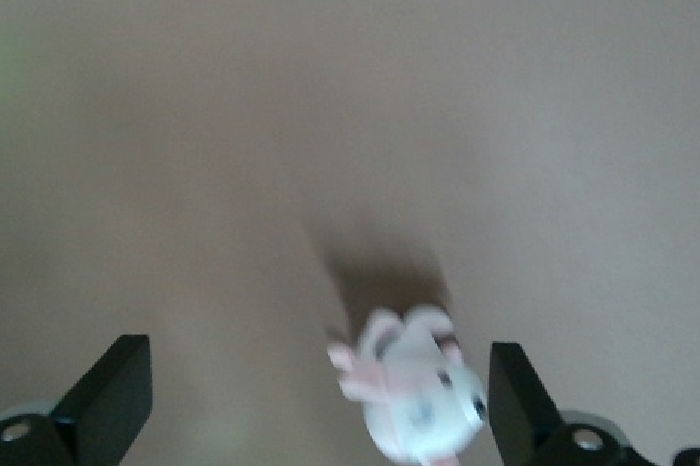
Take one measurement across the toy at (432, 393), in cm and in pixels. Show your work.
Physical size ≈ 11.3 cm
Opposite edges: (366, 424), (475, 374)
Apparent size = √((475 − 366)² + (424 − 374)²) = 120 px
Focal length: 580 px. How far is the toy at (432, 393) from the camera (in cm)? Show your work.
Distance from the camera = focal length × physical size / apparent size = 580 × 11.3 / 120 = 54.6 cm
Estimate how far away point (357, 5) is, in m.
0.544
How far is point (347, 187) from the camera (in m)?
0.618
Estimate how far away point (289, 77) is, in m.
0.581
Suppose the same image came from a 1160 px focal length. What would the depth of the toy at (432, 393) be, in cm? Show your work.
Distance from the camera = focal length × physical size / apparent size = 1160 × 11.3 / 120 = 109.2 cm
